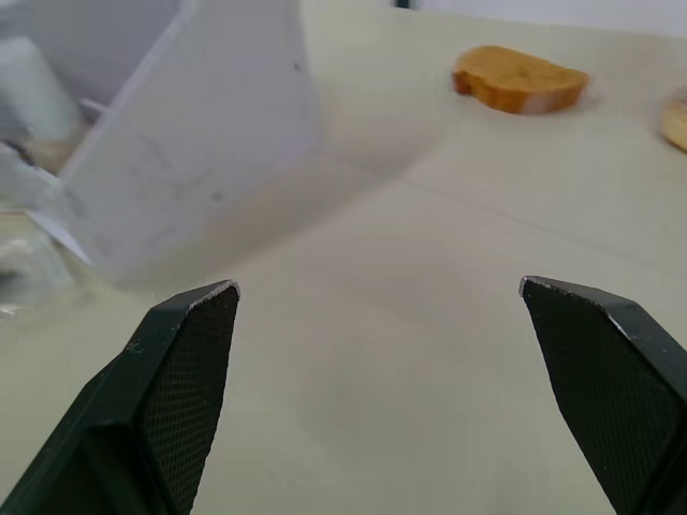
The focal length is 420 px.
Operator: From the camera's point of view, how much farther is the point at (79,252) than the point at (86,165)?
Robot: 1.8 in
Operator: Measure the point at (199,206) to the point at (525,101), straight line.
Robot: 10.8 in
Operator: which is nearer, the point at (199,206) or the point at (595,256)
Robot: the point at (595,256)
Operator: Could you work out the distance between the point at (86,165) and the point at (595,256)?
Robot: 10.5 in
